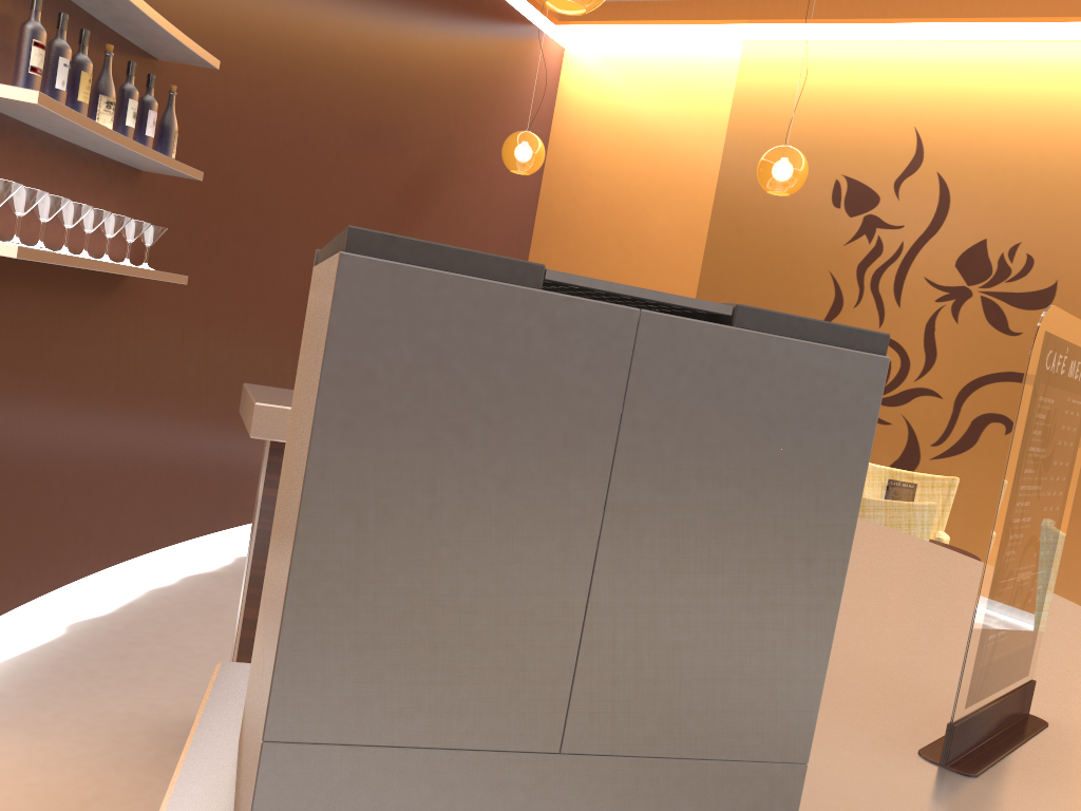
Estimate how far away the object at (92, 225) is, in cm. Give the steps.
Endpoints: (103, 209), (80, 256)
Physical span ≈ 18.1 cm
Span in pixels = sqrt((103 - 80)^2 + (256 - 209)^2) = 52 px
Focal length ≈ 940 px
Depth = focal length * physical span / span in pixels = 940 * 18.1 / 52 = 327.2 cm
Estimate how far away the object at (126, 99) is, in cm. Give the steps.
Endpoints: (132, 61), (124, 135)
Physical span ≈ 26.9 cm
Span in pixels = sqrt((132 - 124)^2 + (135 - 61)^2) = 74 px
Depth = focal length * physical span / span in pixels = 940 * 26.9 / 74 = 341.7 cm
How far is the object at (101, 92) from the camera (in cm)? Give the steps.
Endpoints: (111, 44), (100, 123)
Physical span ≈ 27.2 cm
Span in pixels = sqrt((111 - 100)^2 + (123 - 44)^2) = 80 px
Depth = focal length * physical span / span in pixels = 940 * 27.2 / 80 = 319.6 cm
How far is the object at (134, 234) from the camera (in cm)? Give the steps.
Endpoints: (131, 219), (131, 265)
Physical span ≈ 17.6 cm
Span in pixels = 265 - 219 = 46 px
Depth = focal length * physical span / span in pixels = 940 * 17.6 / 46 = 359.7 cm
